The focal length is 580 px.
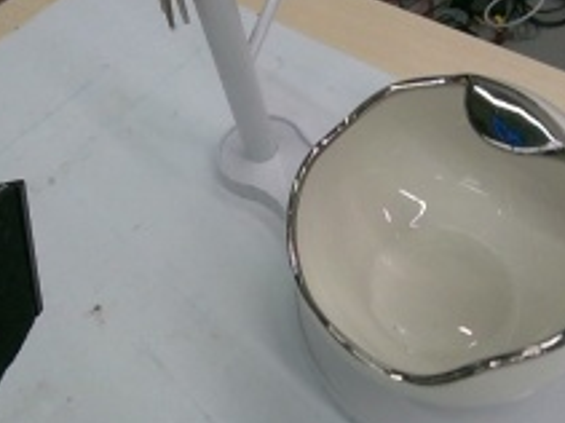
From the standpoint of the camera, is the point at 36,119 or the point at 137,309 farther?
the point at 36,119

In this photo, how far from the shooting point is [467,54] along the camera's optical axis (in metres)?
0.425

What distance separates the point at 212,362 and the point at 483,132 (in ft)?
0.593

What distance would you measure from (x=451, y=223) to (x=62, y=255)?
0.234 metres

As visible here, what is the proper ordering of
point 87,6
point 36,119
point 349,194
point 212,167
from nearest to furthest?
point 349,194, point 212,167, point 36,119, point 87,6

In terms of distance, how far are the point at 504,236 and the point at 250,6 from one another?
1.001 feet

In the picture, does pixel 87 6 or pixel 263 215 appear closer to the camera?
pixel 263 215

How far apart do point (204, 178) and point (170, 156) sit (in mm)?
34

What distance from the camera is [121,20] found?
0.498 metres

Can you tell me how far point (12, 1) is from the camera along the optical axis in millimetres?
587

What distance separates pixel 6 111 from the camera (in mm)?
455

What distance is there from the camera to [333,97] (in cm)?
40.1

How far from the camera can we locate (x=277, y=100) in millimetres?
409

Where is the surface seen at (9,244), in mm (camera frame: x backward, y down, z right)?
(-82, 5, -39)

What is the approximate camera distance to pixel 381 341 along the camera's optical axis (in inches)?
11.04

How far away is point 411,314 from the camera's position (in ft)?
0.975

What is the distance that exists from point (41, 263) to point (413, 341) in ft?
0.755

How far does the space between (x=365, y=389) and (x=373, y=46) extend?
26.9 cm

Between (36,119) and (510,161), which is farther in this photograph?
(36,119)

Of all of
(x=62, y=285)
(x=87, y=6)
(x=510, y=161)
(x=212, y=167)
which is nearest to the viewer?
(x=510, y=161)

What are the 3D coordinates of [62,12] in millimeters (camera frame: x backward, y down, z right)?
(-524, -187, -206)

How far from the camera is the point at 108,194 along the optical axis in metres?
0.387

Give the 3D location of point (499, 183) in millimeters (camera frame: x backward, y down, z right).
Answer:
(-273, -13, 99)
